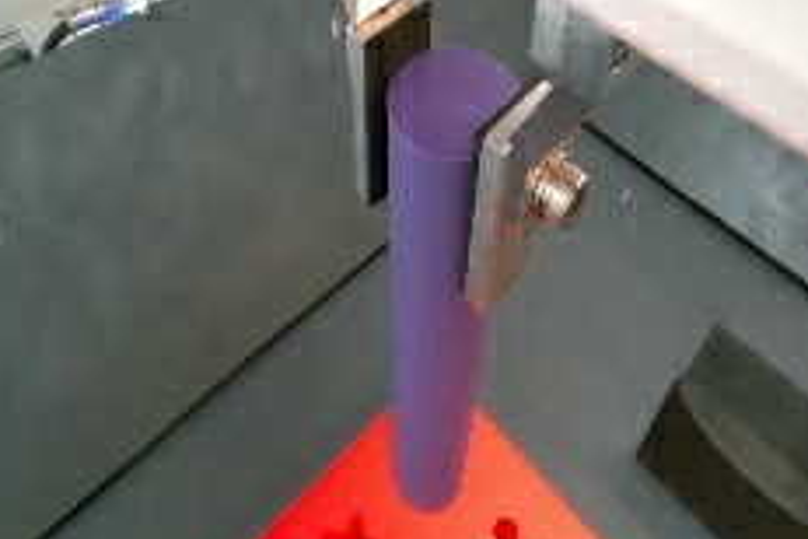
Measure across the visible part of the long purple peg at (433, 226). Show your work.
True span ≈ 15.2 cm
Edge pixels: (399, 492), (457, 51)
Span in pixels = sqrt((457 - 399)^2 + (492 - 51)^2) = 445 px
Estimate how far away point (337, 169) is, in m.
0.466
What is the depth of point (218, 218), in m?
0.415
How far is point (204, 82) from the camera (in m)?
0.406
